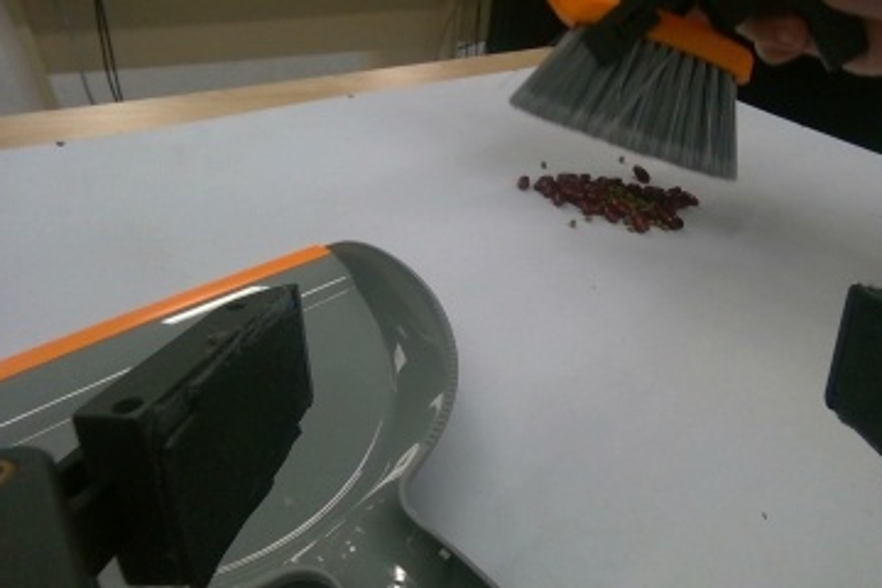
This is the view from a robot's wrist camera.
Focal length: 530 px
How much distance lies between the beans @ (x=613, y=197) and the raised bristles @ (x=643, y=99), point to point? approx. 7.5 cm
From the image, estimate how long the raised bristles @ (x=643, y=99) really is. approx. 11.8 cm
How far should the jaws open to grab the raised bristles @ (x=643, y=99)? approx. 6.2 cm
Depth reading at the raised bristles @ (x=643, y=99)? approx. 30.8 cm
